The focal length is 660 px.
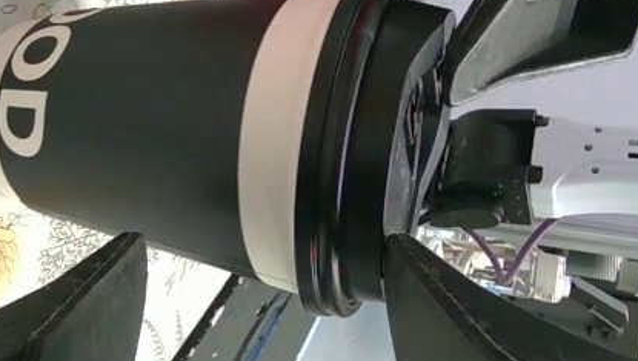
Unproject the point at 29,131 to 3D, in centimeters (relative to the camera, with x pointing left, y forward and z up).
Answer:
(7.9, 17.6, 1.3)

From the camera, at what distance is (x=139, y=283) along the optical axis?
138mm

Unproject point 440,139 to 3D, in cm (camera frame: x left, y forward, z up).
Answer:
(-3.3, 18.6, 1.2)

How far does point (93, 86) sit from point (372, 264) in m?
0.08

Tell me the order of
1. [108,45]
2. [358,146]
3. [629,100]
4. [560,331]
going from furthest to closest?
1. [629,100]
2. [108,45]
3. [358,146]
4. [560,331]

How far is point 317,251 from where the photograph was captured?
149 mm

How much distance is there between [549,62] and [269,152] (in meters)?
0.09

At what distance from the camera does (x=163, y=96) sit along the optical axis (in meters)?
0.16

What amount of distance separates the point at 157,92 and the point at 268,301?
28.8 centimetres

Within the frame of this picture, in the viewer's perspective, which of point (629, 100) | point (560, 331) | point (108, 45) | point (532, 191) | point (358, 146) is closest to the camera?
point (560, 331)

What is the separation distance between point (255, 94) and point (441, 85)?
50 mm

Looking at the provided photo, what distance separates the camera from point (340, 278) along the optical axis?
0.508 feet

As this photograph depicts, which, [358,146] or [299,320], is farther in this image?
[299,320]

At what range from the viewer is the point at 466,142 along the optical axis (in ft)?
1.69

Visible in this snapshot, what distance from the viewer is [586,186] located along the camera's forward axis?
18.56 inches

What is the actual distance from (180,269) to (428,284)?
22.5 cm

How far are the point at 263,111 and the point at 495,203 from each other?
0.38m

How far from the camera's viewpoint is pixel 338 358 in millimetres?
611

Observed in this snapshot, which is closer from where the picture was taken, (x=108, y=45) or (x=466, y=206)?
(x=108, y=45)

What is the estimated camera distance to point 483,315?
9.7 centimetres

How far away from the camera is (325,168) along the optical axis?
0.465 feet

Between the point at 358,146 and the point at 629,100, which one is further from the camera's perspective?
the point at 629,100

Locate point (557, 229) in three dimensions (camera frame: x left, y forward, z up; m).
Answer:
(-0.306, 0.876, -0.063)
